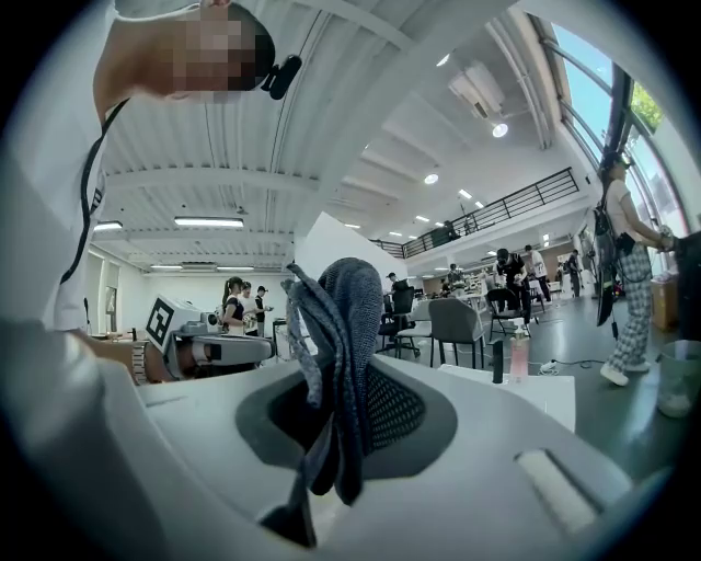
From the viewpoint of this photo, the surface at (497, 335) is 201.8cm away.
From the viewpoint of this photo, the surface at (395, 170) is 621.0cm away.
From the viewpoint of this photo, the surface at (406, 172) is 630.2cm away.
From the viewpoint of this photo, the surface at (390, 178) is 664.9cm away.
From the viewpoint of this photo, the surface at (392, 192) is 754.2cm away.
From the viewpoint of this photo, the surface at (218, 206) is 232.1cm away.
